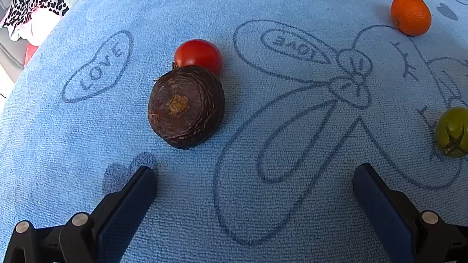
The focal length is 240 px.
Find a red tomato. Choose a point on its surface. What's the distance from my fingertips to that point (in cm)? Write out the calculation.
Where the fingertips would meet: pixel (254, 161), depth: about 13.1 cm
Red tomato: pixel (201, 53), depth: about 13.3 cm
Ahead = object depth - fingertip depth = 13.3 - 13.1 = 0.2 cm
Right of the fingertips: about -3.0 cm
Down from the fingertips: about -6.1 cm
Total distance = sqrt(ahead^2 + right^2 + down^2) = sqrt(0.2^2 + (-3.0)^2 + (-6.1)^2) = 6.8 cm
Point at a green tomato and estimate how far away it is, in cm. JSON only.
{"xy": [458, 129], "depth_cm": 9.7}
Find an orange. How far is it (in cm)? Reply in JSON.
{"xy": [410, 14], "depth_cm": 15.5}
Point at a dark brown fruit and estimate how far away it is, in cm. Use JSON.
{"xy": [186, 106], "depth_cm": 10.7}
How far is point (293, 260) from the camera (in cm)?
8.5
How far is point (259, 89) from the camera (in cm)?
14.3
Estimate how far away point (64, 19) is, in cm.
22.4
